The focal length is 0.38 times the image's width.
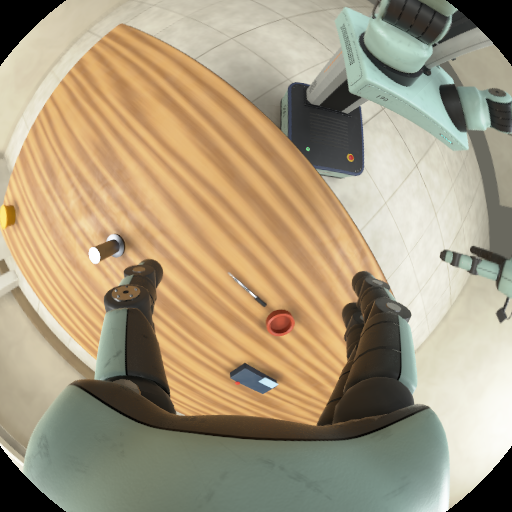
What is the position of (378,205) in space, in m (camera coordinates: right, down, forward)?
(0.975, -0.402, 1.279)

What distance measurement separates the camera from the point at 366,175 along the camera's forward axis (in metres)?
1.203

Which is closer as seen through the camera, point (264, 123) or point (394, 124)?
point (264, 123)

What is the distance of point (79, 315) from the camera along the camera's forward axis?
0.437 metres

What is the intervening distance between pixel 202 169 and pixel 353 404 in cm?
43.6

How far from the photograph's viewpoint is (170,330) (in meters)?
0.480

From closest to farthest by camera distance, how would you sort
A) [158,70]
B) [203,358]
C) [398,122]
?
[158,70] → [203,358] → [398,122]

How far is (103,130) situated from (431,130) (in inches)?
36.24

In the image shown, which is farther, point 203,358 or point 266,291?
point 203,358

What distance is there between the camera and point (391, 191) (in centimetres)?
125.7

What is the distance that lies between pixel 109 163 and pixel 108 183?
5.2 cm

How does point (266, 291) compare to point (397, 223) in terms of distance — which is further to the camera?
point (397, 223)

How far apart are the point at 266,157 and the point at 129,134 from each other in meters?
0.342

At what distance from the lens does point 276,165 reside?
1.291 feet

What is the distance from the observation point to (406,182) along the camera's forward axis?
4.092 ft

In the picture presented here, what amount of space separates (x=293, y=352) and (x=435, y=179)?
2.196 m

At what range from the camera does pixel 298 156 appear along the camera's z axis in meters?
0.392

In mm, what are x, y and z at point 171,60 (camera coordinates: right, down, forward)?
(-219, -506, 275)

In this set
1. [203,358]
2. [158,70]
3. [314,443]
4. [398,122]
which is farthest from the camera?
[398,122]

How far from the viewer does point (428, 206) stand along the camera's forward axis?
1337 millimetres

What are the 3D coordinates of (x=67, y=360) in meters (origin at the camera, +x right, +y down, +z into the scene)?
(-2.256, 1.251, 1.244)

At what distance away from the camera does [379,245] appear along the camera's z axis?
1.376m

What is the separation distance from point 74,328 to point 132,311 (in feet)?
2.498
